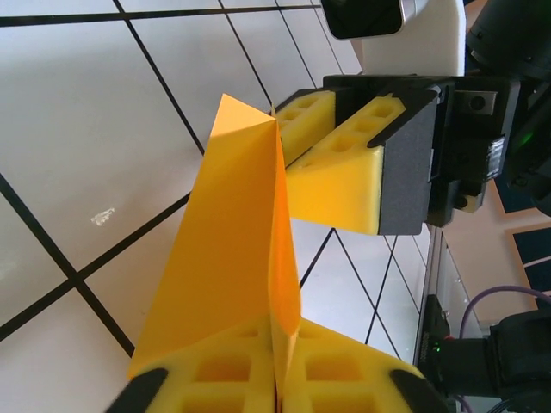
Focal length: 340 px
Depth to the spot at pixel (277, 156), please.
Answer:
0.109 m
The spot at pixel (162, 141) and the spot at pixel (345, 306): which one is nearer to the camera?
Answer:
The spot at pixel (162, 141)
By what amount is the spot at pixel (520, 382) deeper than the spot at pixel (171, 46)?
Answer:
0.127 m
